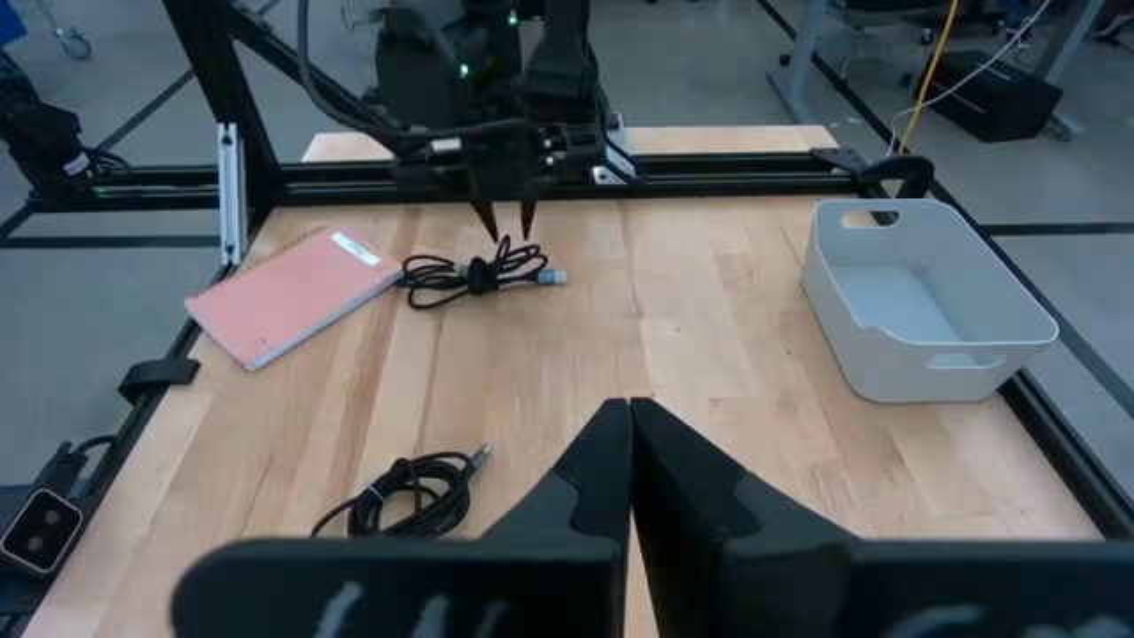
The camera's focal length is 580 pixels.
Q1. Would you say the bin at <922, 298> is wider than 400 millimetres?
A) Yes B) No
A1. B

